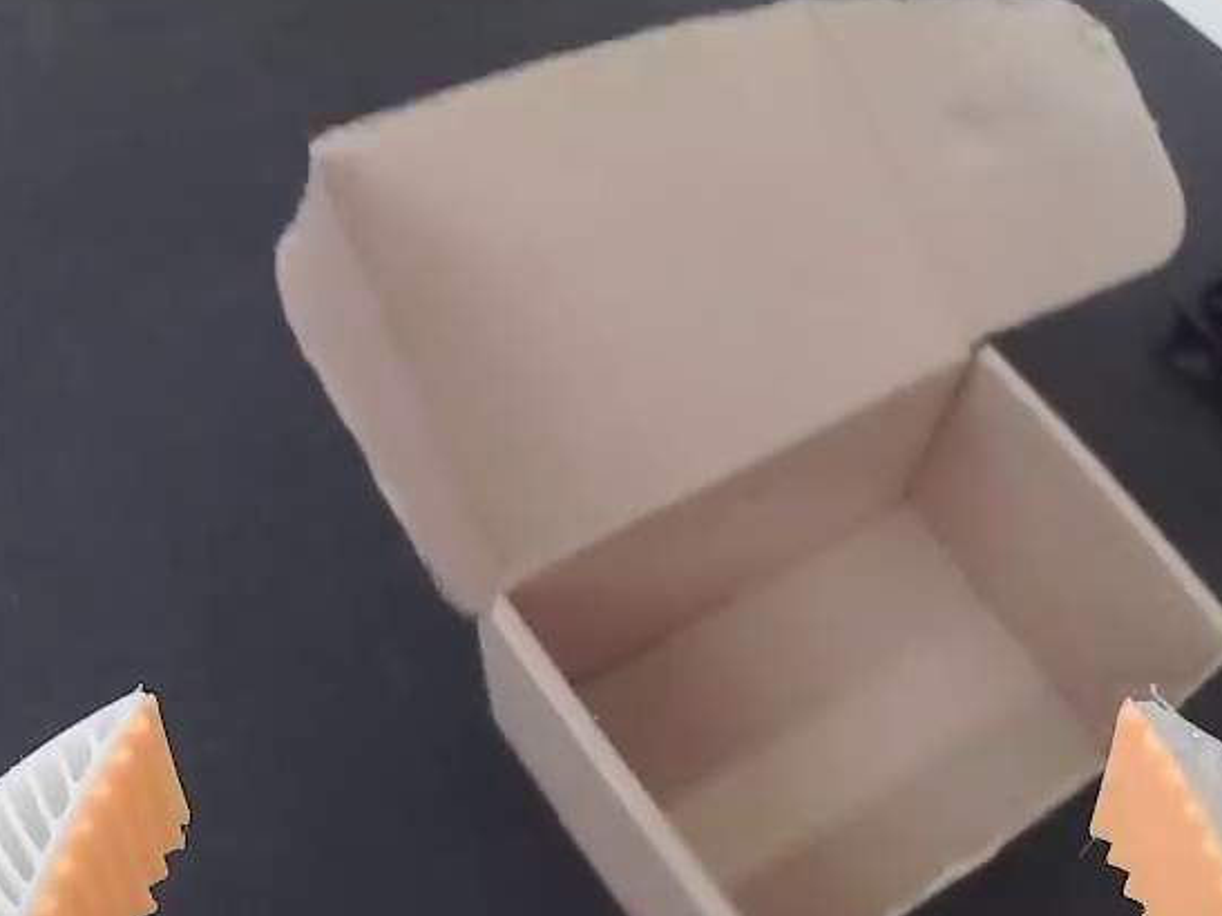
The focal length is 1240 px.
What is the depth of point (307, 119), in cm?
54.0
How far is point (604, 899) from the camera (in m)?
0.36
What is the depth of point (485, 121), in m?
0.31
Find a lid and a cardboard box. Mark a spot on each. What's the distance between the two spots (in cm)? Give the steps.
Lid: at (586, 280), depth ≈ 31.9 cm
Cardboard box: at (642, 304), depth ≈ 32.6 cm
Gap in the image plane ≈ 1.6 cm
Depth gap = 32.6 - 31.9 = 0.7 cm
Distance = √(gap in the image plane² + depth gap²) = √(1.6² + 0.7²) = 1.7 cm
